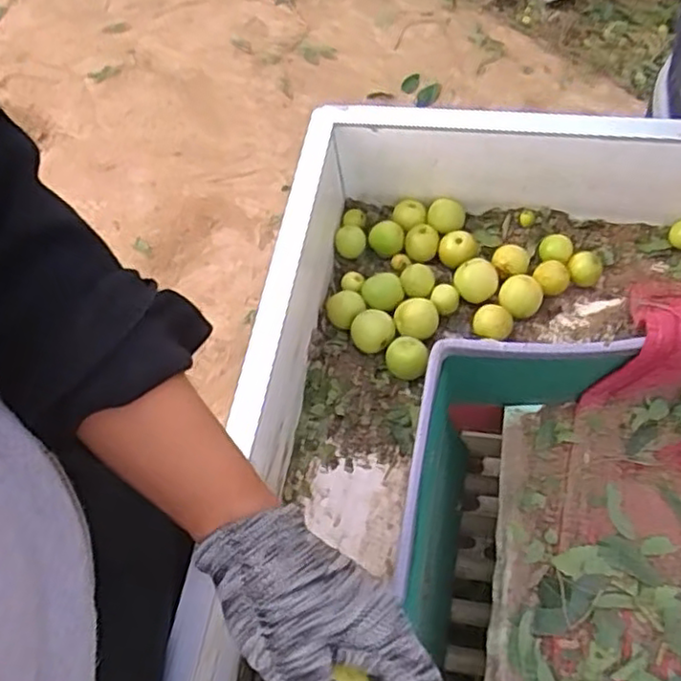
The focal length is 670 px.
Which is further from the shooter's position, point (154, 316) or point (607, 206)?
point (607, 206)

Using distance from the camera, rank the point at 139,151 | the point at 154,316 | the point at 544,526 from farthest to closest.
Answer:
1. the point at 139,151
2. the point at 544,526
3. the point at 154,316

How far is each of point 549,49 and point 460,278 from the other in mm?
1355

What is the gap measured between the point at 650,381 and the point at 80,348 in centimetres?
37.7

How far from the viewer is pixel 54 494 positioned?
0.300m

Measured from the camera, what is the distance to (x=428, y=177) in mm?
598

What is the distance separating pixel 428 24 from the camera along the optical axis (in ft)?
5.676

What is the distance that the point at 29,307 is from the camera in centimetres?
29.9

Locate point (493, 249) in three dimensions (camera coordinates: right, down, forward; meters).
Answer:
(0.136, -0.080, 0.598)

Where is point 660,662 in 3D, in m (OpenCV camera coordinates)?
(0.211, 0.212, 0.420)

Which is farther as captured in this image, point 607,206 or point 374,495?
point 607,206

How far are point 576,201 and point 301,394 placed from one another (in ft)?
0.945

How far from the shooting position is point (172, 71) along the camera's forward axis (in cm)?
173.5

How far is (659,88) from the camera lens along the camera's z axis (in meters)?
0.729

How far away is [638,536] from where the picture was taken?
465mm

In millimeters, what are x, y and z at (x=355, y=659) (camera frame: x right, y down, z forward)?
(7, 138, 281)

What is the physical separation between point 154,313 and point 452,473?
0.342 metres

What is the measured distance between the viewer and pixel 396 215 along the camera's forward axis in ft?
2.029

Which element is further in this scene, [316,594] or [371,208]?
[371,208]

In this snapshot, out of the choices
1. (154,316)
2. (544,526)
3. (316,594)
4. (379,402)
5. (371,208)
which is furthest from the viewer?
(371,208)

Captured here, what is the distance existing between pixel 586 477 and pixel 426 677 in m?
0.264

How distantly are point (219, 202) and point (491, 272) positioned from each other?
107.9cm

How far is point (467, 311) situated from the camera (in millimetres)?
579
